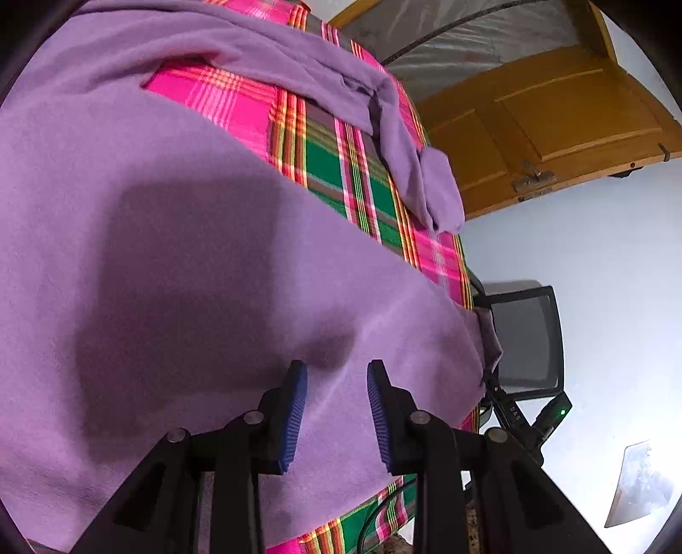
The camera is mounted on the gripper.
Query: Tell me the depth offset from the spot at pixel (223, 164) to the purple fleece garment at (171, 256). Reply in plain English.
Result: Looks like -2.1 cm.
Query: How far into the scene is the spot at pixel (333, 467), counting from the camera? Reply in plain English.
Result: Around 12.7 cm.
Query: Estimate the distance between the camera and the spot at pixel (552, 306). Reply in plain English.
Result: Estimated at 75.5 cm.
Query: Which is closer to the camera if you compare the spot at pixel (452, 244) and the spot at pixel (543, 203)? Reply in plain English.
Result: Should be the spot at pixel (452, 244).
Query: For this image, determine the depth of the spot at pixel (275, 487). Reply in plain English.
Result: The camera is 10.4 cm from the spot at pixel (275, 487).
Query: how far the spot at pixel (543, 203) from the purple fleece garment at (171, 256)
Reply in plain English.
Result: approx 130.4 cm
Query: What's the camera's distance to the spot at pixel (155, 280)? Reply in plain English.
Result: I'd estimate 8.8 cm.
